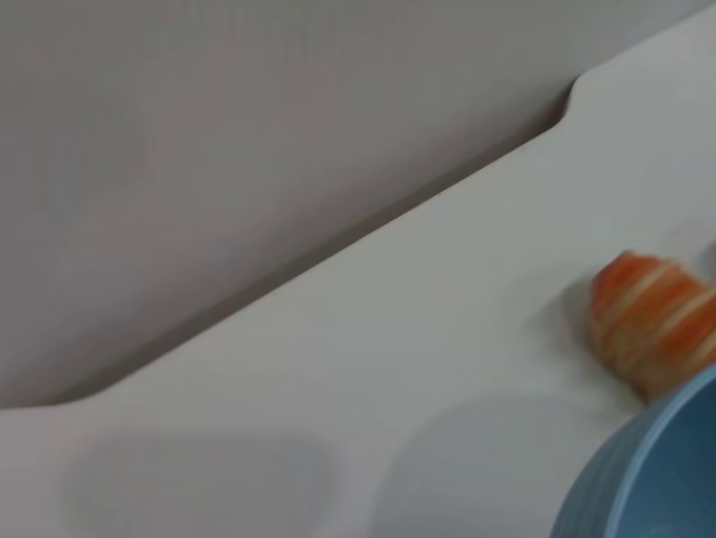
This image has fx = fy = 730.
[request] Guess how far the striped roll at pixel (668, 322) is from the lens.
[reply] 0.31 metres
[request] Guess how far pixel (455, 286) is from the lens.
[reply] 0.36 metres
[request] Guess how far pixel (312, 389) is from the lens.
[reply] 0.32 metres
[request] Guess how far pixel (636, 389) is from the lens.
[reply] 0.33 metres
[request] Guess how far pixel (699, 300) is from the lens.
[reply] 0.32 metres
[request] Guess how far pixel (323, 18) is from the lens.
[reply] 0.29 metres
